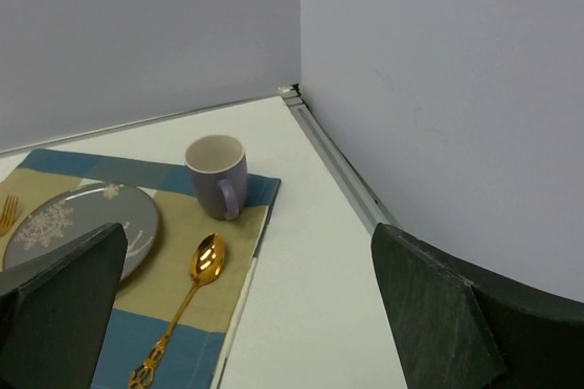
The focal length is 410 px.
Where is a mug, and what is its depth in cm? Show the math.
Position in the image: (215, 158)
Endpoints: (213, 135), (222, 219)
Apparent size = √((222 - 213)² + (219 - 135)²) = 84 px
Actual size ≈ 11.7 cm
Depth = focal length · actual size / apparent size = 410 · 11.7 / 84 = 57.1 cm
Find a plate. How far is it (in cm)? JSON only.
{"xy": [89, 206], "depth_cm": 62.0}
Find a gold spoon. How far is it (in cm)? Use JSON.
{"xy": [210, 252], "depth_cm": 51.4}
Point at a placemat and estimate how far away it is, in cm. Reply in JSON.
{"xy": [150, 297], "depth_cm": 49.8}
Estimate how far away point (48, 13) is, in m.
0.664
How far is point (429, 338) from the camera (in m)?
0.100
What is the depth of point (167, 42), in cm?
74.4
